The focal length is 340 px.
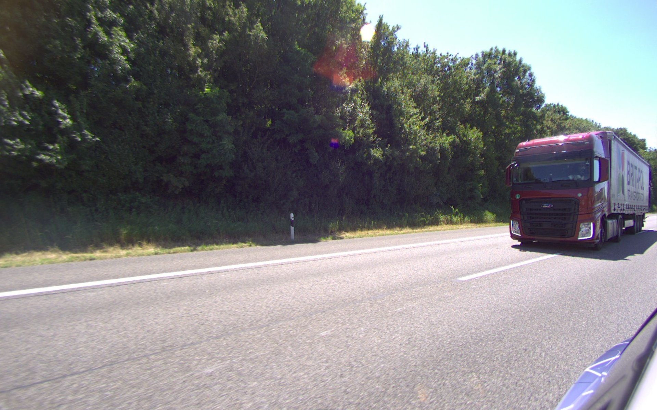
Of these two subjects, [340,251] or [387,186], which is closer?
[340,251]

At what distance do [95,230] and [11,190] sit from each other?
12.7 ft

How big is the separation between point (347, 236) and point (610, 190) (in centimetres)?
933

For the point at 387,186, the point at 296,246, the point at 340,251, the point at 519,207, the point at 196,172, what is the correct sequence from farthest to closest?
1. the point at 387,186
2. the point at 196,172
3. the point at 519,207
4. the point at 296,246
5. the point at 340,251

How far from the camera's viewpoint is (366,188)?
20.8m

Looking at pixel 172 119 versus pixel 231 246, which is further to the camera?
pixel 172 119

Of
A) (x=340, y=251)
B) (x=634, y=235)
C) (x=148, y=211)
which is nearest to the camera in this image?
(x=340, y=251)

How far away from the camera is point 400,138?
22780mm

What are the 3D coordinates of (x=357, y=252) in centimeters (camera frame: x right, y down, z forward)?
(95, 141, 965)

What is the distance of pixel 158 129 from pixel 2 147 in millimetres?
4866

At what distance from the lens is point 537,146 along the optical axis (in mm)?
11832

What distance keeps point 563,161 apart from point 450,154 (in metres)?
14.7

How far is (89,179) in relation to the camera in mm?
12349

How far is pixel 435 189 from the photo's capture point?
79.8 feet

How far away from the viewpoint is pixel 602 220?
10.6 metres

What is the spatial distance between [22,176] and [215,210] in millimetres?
6583

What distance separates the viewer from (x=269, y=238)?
41.3ft

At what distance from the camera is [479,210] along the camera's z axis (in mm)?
28079

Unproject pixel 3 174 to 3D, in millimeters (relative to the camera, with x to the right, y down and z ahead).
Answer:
(-10965, -887, 11616)

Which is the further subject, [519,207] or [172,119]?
[172,119]

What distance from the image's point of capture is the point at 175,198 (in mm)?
15189

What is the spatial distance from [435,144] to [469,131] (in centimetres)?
923

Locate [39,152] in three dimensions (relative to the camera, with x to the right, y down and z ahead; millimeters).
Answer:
(-8506, -1392, 10157)
